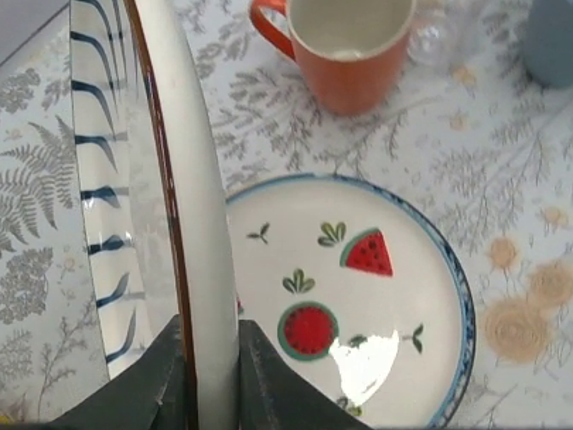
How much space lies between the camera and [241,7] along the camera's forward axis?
0.508 meters

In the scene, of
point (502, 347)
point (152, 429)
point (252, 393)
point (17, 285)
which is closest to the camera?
point (152, 429)

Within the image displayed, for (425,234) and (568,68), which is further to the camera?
(568,68)

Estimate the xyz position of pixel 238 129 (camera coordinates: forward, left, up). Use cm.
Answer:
(47.4, 4.1, 7.1)

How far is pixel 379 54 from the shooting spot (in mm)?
366

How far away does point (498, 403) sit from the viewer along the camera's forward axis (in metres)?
0.390

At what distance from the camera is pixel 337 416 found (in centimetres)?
8.1

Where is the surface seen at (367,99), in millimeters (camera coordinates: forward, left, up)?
(430, -59, 85)

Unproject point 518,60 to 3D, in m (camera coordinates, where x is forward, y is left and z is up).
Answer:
(0.462, -0.178, 0.119)

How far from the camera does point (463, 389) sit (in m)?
0.347

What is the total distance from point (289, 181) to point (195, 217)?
0.302 m

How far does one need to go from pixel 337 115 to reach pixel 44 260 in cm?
27.7

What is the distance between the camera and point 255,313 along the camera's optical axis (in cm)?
38.9

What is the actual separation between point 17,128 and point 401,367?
398mm

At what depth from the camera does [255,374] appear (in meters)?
0.099

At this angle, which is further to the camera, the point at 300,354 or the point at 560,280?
the point at 560,280

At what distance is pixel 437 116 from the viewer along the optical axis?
17.95 inches

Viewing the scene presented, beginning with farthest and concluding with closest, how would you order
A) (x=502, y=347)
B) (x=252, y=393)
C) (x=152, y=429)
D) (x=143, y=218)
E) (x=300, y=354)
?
(x=502, y=347)
(x=300, y=354)
(x=143, y=218)
(x=252, y=393)
(x=152, y=429)

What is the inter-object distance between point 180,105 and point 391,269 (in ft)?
0.971

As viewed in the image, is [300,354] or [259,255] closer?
[300,354]

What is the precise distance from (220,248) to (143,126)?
13.8 centimetres

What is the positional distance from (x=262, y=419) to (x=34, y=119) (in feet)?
1.633

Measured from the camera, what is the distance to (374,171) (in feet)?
1.474
